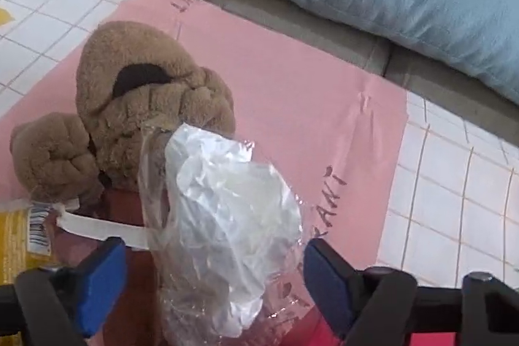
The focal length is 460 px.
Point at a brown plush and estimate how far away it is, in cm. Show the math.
Location: (137, 77)
Opposite edges: (15, 166), (195, 64)
Span in the image = sqrt((195 - 15)^2 + (166 - 64)^2) = 207 px
Real span ≈ 11.6 cm
Distance from the camera = focal length * real span / span in the image = 460 * 11.6 / 207 = 25.8 cm
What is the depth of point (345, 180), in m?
0.349
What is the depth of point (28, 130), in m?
0.237
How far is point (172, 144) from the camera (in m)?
0.153
